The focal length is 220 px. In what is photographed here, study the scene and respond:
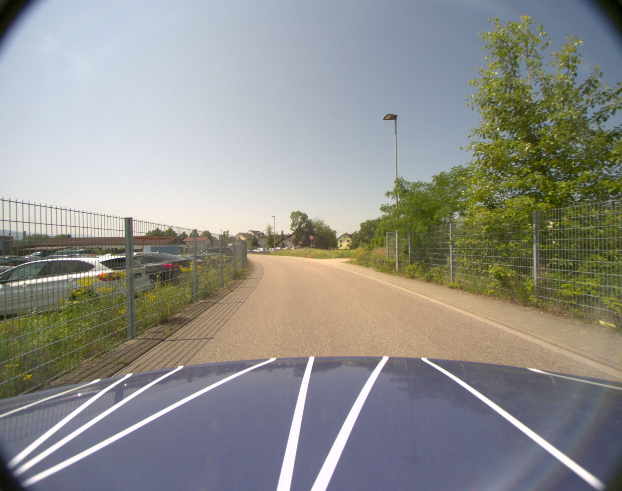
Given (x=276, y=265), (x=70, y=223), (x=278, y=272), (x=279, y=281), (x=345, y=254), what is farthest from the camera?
(x=345, y=254)

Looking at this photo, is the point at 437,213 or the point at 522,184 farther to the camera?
the point at 437,213

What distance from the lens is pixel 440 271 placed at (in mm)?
8272

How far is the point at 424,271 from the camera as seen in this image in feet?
28.1

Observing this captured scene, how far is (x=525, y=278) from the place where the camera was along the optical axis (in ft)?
19.0

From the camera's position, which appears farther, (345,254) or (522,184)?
(345,254)

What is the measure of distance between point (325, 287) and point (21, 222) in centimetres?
762

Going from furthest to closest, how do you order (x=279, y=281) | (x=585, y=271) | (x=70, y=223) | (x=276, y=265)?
1. (x=276, y=265)
2. (x=279, y=281)
3. (x=585, y=271)
4. (x=70, y=223)

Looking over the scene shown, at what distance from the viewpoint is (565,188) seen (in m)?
5.20

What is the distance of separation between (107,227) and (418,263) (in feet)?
32.7

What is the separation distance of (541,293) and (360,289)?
15.3ft

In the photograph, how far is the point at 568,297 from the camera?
4.27 meters

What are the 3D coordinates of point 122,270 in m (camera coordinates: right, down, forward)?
(-3.17, 0.37, 3.66)

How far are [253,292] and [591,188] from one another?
32.1 ft

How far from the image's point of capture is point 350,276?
1143cm

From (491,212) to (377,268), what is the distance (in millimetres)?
7012

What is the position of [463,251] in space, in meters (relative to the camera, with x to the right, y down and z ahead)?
(4.75, 0.12, 6.89)

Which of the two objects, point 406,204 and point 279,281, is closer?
point 406,204

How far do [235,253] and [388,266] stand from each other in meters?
7.96

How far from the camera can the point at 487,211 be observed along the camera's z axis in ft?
21.9

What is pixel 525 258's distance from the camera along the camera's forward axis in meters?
5.59

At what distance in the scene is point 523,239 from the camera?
4958 millimetres

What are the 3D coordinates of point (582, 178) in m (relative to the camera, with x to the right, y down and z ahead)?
(5.99, -1.53, 4.84)
